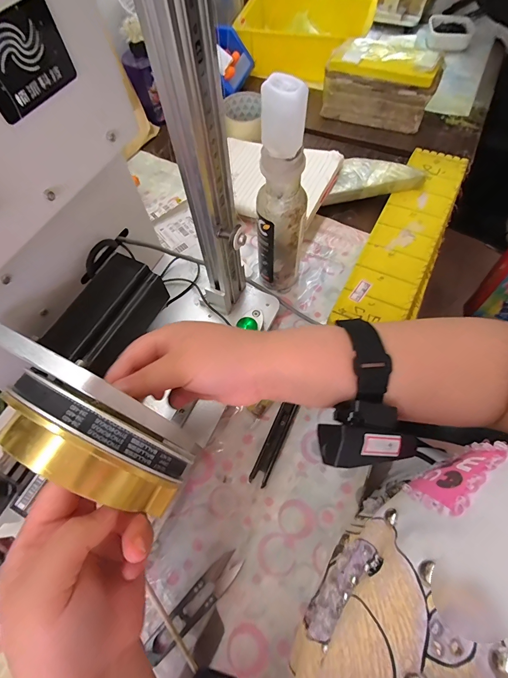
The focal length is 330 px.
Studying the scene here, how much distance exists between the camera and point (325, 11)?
25.07 inches

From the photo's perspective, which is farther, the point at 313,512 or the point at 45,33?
the point at 313,512

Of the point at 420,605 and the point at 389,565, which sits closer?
the point at 420,605

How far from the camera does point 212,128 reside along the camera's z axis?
0.22 meters

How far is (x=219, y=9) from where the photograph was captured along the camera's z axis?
62.5 centimetres

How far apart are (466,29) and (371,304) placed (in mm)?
664

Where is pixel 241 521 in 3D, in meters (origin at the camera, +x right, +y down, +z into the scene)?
(-0.013, 0.179, 0.320)

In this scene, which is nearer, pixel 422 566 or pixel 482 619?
pixel 482 619

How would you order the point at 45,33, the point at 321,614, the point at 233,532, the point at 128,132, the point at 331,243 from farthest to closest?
the point at 331,243 > the point at 233,532 > the point at 128,132 > the point at 321,614 > the point at 45,33

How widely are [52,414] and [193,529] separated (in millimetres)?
218

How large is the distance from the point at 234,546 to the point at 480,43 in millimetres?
971

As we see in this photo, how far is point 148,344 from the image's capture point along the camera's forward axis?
23.5 centimetres

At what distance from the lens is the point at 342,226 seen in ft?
1.56

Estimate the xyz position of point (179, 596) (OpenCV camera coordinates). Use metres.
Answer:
(-0.066, 0.230, 0.292)

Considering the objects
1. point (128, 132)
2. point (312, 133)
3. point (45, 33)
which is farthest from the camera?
point (312, 133)

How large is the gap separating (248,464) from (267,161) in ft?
0.95

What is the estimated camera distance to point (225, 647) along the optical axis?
275 mm

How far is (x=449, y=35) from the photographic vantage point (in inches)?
24.65

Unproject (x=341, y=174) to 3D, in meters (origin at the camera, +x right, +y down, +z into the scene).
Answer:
(0.129, -0.243, 0.482)

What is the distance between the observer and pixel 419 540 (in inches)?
8.16

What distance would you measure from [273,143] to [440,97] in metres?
0.53

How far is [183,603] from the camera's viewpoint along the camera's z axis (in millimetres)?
289

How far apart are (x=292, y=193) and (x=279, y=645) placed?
0.40 metres
